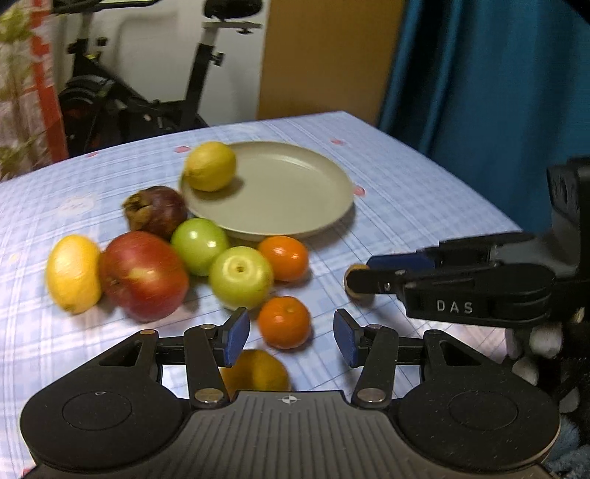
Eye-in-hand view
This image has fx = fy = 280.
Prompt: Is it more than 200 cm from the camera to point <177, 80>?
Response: Nope

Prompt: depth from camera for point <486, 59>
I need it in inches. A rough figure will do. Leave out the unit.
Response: 13

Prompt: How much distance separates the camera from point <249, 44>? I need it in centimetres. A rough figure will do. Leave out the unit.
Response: 96

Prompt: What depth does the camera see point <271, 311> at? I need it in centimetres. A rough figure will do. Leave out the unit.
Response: 17

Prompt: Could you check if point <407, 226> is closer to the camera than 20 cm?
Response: Nope

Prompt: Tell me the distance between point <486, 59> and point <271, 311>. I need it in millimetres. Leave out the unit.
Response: 557

